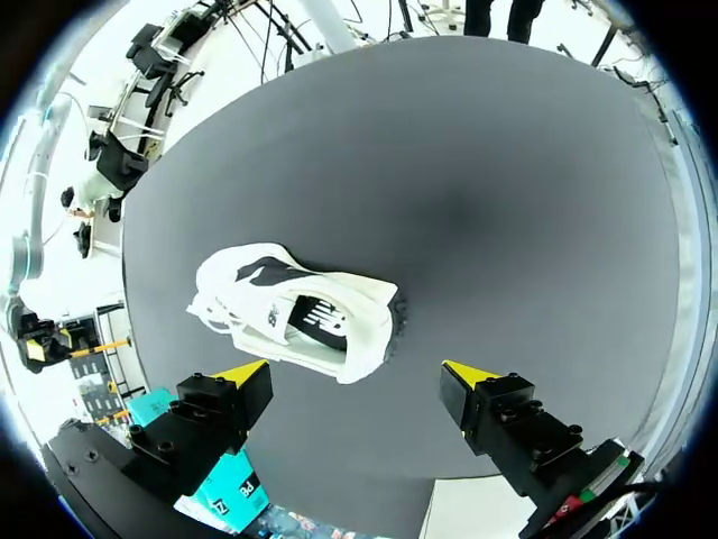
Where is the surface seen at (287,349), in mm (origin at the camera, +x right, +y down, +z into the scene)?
(-65, 70, 211)

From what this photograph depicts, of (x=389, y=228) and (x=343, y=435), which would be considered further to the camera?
(x=343, y=435)

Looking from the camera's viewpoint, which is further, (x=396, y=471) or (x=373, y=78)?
(x=396, y=471)

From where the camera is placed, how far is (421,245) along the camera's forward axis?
0.246 meters

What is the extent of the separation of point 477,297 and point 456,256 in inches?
1.95

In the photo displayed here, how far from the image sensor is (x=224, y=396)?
6.1cm

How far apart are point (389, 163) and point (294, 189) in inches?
5.02

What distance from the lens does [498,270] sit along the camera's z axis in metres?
0.220

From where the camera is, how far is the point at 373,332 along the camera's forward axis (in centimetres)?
17.7

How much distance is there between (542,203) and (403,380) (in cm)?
26.4

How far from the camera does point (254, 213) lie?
1.030 feet

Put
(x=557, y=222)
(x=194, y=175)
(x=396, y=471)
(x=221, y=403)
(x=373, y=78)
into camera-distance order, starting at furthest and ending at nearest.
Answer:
(x=194, y=175), (x=396, y=471), (x=373, y=78), (x=557, y=222), (x=221, y=403)

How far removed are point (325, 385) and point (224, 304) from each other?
0.553 ft

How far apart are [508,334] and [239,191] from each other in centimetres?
41.7

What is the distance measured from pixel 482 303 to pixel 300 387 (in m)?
0.267

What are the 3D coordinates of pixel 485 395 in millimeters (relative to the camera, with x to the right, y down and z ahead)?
(45, 42, 67)

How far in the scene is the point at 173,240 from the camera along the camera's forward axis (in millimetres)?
398

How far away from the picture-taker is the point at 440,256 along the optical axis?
9.46 inches

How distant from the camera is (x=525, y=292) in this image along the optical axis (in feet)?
0.692

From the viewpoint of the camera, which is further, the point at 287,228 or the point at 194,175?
the point at 194,175

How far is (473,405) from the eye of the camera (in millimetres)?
72

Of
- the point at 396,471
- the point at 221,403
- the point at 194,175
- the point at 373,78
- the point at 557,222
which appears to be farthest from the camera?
the point at 194,175

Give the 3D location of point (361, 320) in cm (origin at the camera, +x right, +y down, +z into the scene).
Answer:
(0.4, 3.4, 17.8)
